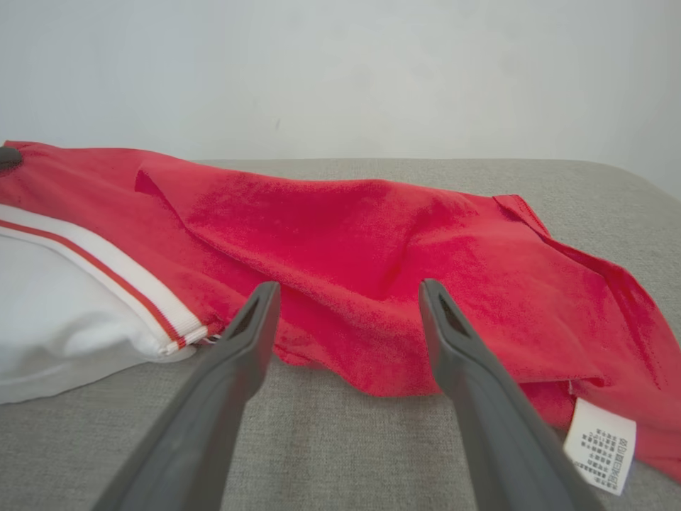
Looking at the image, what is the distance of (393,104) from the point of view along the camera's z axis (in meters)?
0.597

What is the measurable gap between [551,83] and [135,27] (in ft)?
2.169

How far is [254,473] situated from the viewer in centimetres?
14.7

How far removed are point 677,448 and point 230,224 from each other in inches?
9.82

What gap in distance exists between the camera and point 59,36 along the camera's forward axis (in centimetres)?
57.2

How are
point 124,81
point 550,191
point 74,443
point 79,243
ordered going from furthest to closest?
point 124,81, point 550,191, point 79,243, point 74,443

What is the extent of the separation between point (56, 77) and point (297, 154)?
0.416 metres

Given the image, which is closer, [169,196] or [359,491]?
[359,491]

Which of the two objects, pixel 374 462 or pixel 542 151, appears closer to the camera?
pixel 374 462

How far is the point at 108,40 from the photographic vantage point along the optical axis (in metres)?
0.572

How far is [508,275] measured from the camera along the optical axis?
0.182 meters

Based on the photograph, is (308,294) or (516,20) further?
(516,20)

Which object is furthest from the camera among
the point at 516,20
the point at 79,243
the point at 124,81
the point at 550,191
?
the point at 124,81

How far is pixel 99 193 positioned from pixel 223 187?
0.248 feet

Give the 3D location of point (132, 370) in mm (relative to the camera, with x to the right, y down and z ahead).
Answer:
(-113, 62, 189)

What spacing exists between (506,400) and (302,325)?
5.19 inches

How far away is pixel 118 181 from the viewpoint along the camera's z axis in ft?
0.776

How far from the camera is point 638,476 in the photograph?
0.133 m

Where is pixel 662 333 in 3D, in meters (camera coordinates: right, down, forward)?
(0.169, 0.040, 0.164)

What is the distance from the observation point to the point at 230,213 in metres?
0.210

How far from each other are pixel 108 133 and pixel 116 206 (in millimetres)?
556

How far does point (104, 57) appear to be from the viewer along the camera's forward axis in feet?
1.923

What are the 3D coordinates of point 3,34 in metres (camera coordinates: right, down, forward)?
(-0.540, -0.355, 0.573)
